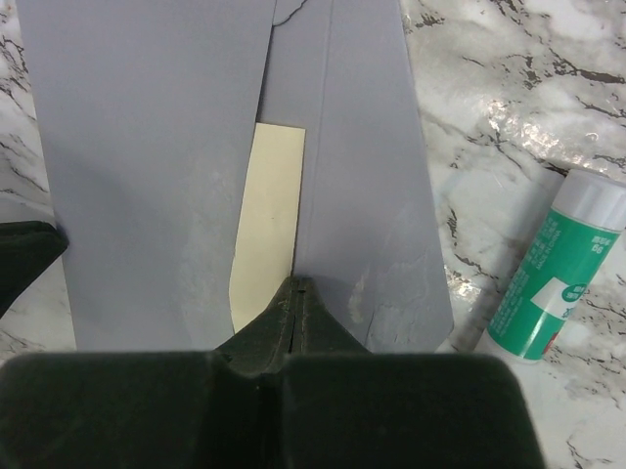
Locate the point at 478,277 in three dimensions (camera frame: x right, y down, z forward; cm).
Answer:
(5.9, 1.5, 13.8)

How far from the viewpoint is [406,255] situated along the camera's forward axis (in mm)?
139

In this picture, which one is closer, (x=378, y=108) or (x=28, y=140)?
(x=378, y=108)

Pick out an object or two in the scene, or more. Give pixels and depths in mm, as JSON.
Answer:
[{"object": "glue stick", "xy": [548, 269], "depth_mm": 115}]

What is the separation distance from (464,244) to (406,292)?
28mm

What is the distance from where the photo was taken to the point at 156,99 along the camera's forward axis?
136mm

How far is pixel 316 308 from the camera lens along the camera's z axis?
4.42 inches

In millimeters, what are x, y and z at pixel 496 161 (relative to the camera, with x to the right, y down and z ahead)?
(58, -24, 123)

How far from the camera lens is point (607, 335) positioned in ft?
0.448

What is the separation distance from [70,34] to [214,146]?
0.207ft

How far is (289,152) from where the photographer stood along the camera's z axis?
5.27 inches

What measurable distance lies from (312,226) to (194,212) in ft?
0.155

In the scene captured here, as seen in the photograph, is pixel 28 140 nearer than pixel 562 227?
No

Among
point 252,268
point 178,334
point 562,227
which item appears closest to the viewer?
point 562,227

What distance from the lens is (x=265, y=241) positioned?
0.148 meters

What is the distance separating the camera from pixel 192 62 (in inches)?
5.09

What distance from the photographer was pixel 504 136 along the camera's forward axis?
0.120 metres

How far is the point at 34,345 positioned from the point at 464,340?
8.26 inches
